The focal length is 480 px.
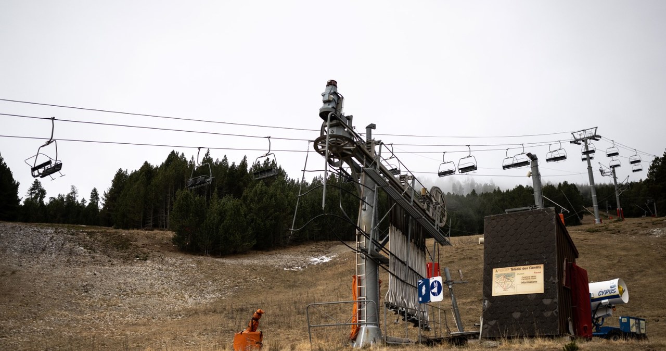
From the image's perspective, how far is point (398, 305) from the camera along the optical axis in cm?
1683

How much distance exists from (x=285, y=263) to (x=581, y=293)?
40.3 meters

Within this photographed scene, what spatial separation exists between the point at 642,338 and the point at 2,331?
1089 inches

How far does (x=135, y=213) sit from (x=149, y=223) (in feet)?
11.1

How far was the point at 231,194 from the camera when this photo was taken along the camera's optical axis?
239 ft

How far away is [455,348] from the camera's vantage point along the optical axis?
42.2 feet

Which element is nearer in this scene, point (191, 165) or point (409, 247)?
point (409, 247)

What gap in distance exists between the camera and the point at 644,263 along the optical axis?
109 feet

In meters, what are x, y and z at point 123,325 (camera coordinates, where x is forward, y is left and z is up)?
(27.56, 11.98, -8.57)

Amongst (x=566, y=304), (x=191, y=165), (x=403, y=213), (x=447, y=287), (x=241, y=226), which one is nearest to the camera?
(x=566, y=304)

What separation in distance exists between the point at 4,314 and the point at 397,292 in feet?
76.8

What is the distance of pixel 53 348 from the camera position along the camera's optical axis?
71.1 feet

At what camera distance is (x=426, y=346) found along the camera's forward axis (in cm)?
1457

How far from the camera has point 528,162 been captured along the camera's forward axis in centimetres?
2931

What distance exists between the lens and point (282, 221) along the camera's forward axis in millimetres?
64500

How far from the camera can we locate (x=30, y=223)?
5103 cm

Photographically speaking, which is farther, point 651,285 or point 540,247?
point 651,285

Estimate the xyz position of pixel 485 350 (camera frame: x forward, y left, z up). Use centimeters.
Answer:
(1190, -376, -431)

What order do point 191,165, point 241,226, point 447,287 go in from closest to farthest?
1. point 447,287
2. point 241,226
3. point 191,165

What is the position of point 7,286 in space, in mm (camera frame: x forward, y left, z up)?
(32469, 21877, -7467)

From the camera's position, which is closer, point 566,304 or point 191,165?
point 566,304

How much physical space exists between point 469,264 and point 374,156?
25.3 meters

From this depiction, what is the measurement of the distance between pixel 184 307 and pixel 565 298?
88.2ft
